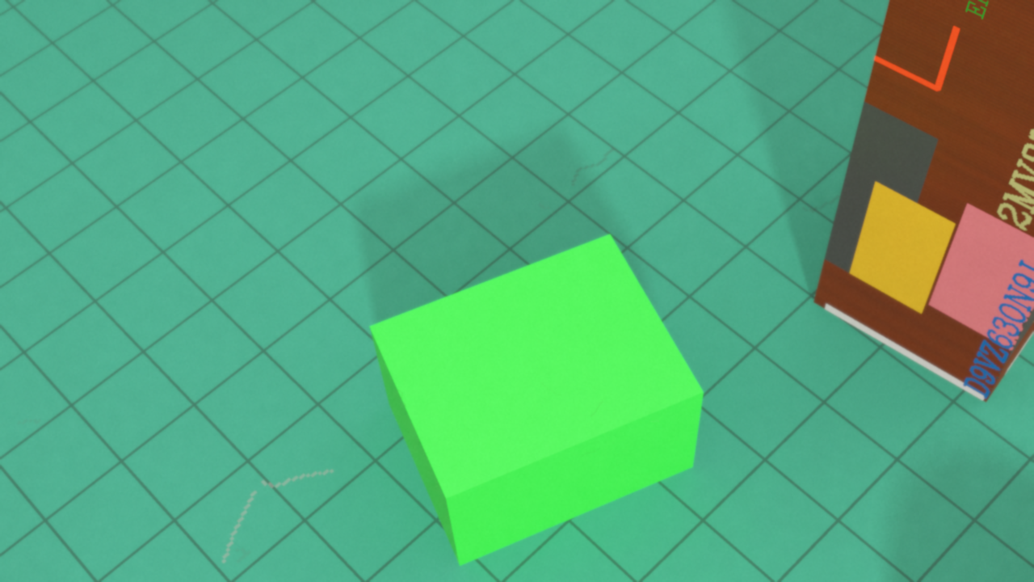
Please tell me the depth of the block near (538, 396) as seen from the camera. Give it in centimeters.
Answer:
approximately 22 centimetres
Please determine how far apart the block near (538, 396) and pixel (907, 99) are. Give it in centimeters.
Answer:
approximately 7 centimetres
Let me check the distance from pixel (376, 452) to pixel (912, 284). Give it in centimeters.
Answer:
approximately 10 centimetres
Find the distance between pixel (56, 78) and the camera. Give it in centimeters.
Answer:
approximately 30 centimetres
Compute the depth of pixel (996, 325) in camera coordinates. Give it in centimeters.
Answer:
approximately 22 centimetres
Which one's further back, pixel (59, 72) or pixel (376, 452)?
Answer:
pixel (59, 72)
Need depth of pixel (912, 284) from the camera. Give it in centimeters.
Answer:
approximately 23 centimetres
